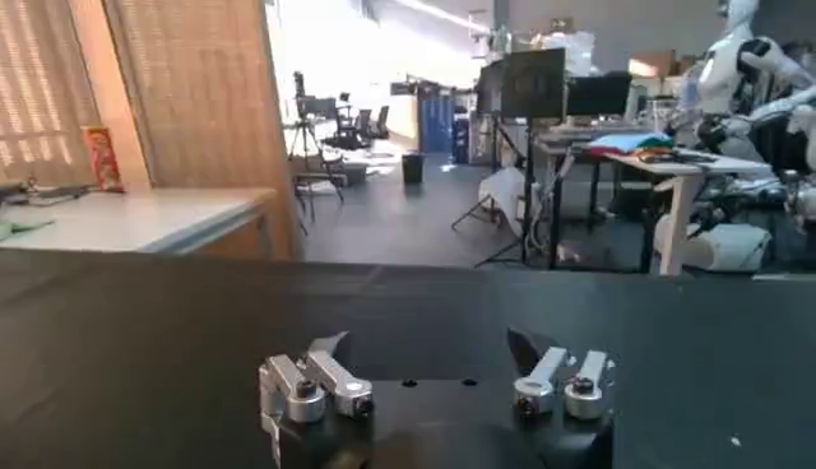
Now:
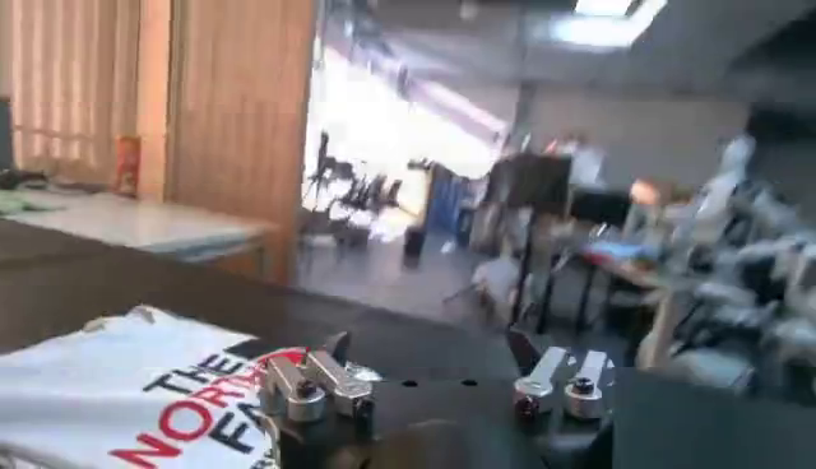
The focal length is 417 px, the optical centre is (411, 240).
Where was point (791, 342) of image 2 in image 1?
[813, 203]
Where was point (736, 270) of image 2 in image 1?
[749, 133]
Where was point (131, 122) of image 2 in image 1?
[93, 111]
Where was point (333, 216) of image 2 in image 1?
[326, 157]
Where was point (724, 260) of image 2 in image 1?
[736, 126]
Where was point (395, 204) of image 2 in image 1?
[386, 134]
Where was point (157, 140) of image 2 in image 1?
[125, 125]
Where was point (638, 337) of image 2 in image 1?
[653, 218]
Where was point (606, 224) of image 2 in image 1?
[606, 114]
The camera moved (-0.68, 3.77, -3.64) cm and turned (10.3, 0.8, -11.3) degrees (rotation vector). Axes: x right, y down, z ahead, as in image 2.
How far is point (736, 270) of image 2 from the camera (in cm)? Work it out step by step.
Same point in image 1: (749, 133)
Lens distortion: small
Without the rotation = (749, 133) rotated by (-10.3, -0.8, 11.3) degrees = (741, 276)
Disparity in y = 276 − 270 = 6 px, too small to triangulate
Depth by eye ≈ 240.1 cm
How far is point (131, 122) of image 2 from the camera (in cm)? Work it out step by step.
Same point in image 1: (93, 111)
Lens distortion: small
Without the rotation = (93, 111) rotated by (-10.3, -0.8, 11.3) degrees = (123, 131)
Disparity in y = 131 − 122 = 9 px, too small to triangulate
Depth by eye ≈ 172.3 cm
